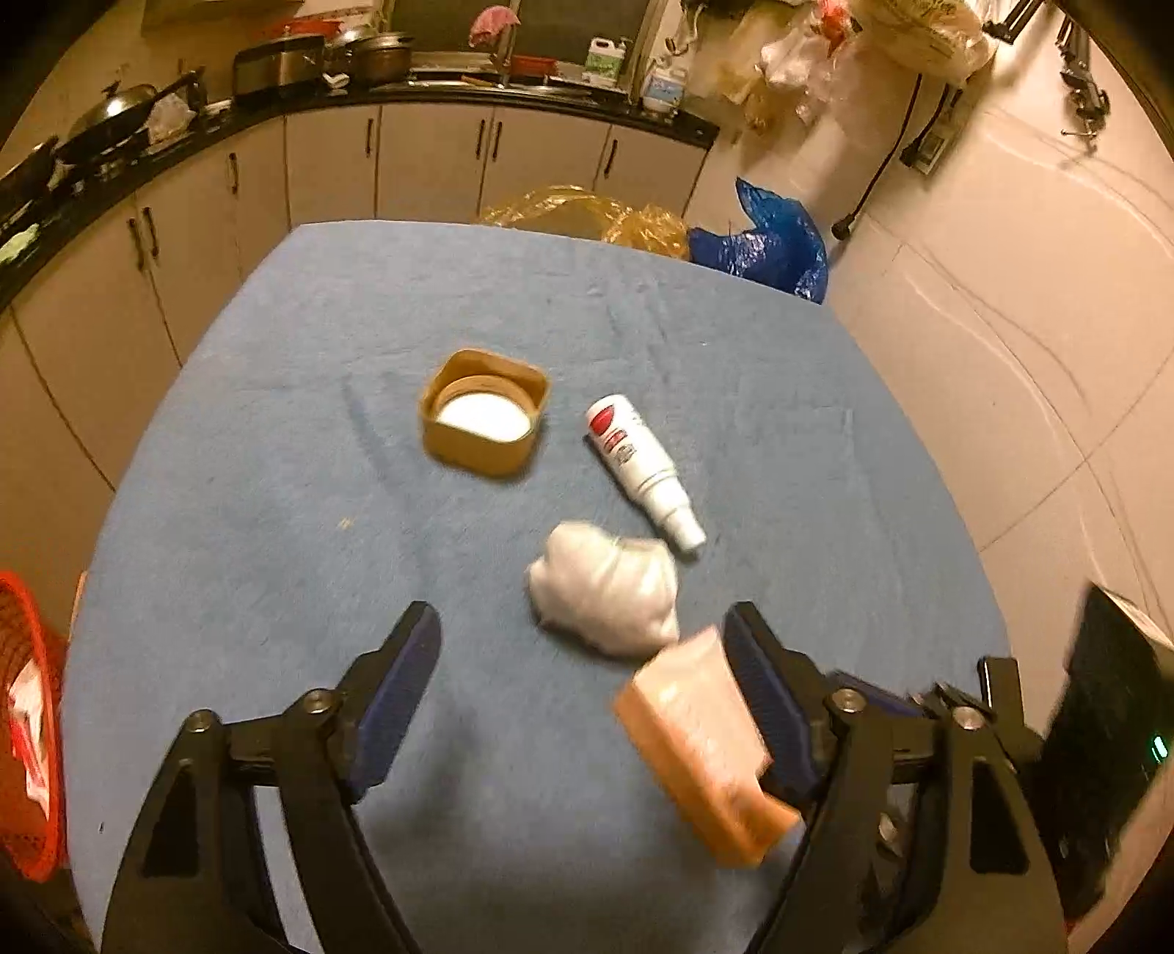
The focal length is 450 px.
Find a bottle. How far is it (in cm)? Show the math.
Pixel: (629, 448)
Edges: (596, 401), (698, 548)
Apparent size = √((698 − 596)² + (548 − 401)²) = 179 px
Physical size ≈ 9.9 cm
Depth = focal length × physical size / apparent size = 450 × 9.9 / 179 = 24.9 cm
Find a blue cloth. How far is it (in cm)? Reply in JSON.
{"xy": [279, 518], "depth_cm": 19.3}
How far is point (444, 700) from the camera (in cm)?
16.9
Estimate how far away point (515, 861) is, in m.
0.133
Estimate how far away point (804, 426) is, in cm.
34.7
